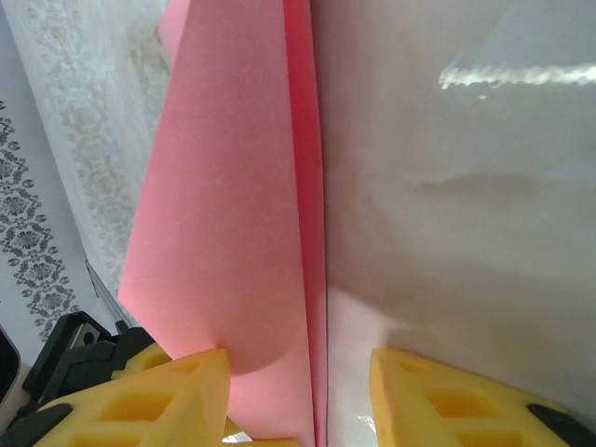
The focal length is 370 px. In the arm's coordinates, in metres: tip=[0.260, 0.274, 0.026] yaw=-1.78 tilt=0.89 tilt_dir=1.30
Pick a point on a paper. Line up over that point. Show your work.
Paper: pixel (214, 277)
Where the gripper would land: (346, 338)
Offset right in the picture ~ -0.020 m
Offset up in the picture ~ 0.021 m
Picture right, in the arm's axes = (cos(yaw), sin(yaw)) = (cos(-1.78), sin(-1.78)) = (-0.208, -0.978)
Picture up, in the arm's axes = (-sin(yaw), cos(yaw)) = (0.978, -0.208)
Move = offset right * picture right + offset up * picture up = -0.020 * (-0.208, -0.978) + 0.021 * (0.978, -0.208) = (0.025, 0.015) m
Target = tip + move = (0.260, 0.274) + (0.025, 0.015) = (0.285, 0.289) m
Distance to move = sqrt(0.025**2 + 0.015**2) = 0.029 m
Lined up already (within 0.02 m)? 0.029 >= 0.02, so no
